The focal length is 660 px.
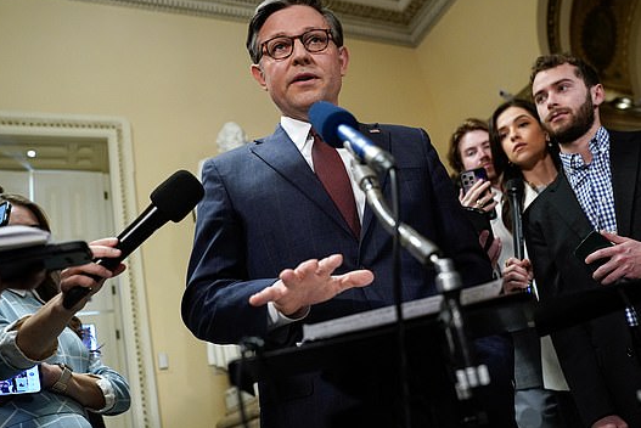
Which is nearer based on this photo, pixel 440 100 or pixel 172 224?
pixel 172 224

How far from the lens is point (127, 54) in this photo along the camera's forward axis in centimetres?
497

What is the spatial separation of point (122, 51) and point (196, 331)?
13.6 feet

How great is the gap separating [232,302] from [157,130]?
3.89 m

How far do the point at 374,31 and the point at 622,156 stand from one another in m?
4.39

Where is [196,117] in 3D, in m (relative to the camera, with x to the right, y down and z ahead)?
(-0.94, -0.73, 5.04)

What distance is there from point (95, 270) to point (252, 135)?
395cm

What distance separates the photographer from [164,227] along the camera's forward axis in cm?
462

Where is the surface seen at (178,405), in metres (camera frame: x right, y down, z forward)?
(-0.90, 1.21, 4.22)

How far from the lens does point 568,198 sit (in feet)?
7.04

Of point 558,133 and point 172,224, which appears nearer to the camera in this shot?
point 558,133

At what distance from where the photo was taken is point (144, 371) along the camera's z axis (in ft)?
13.7

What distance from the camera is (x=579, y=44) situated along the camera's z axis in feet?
16.6

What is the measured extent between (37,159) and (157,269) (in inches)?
47.5

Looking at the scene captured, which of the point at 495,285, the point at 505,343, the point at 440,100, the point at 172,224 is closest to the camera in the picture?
the point at 495,285

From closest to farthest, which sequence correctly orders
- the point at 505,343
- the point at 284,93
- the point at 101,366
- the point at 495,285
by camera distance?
1. the point at 495,285
2. the point at 505,343
3. the point at 284,93
4. the point at 101,366

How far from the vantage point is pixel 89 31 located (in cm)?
490

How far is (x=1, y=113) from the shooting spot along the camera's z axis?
4.35 metres

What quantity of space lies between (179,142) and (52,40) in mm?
1135

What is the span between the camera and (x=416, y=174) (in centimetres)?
148

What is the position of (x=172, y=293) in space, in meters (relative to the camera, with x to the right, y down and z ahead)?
(-0.99, 0.53, 4.46)

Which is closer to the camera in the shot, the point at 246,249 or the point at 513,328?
the point at 513,328

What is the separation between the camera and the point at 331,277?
1021 mm
